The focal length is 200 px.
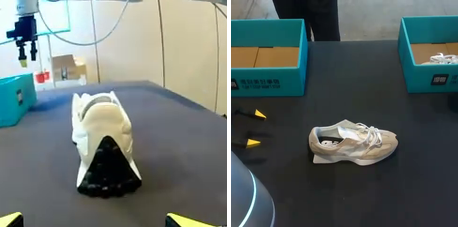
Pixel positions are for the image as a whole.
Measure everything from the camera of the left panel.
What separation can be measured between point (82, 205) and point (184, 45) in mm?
2480

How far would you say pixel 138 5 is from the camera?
7.073 ft

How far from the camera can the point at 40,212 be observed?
0.731 ft

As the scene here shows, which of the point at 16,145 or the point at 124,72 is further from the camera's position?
the point at 124,72

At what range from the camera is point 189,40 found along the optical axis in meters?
2.29

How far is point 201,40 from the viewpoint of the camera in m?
2.29

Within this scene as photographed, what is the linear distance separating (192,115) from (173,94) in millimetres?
302

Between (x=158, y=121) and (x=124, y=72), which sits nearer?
(x=158, y=121)

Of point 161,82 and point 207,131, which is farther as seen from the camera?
point 161,82

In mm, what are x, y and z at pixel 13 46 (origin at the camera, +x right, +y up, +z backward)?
(-1353, 984, -2416)

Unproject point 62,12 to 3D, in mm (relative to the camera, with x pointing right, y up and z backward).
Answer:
(-416, 891, -1529)

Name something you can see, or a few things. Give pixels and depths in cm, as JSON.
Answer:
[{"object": "shoe", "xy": [102, 142], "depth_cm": 23.7}]

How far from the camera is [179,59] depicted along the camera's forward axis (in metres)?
2.36

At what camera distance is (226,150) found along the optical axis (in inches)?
14.09

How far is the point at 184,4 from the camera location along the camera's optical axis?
2.14 metres

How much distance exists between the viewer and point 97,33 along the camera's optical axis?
2320 mm

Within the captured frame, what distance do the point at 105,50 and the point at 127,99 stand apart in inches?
69.44

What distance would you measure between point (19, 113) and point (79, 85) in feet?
2.02
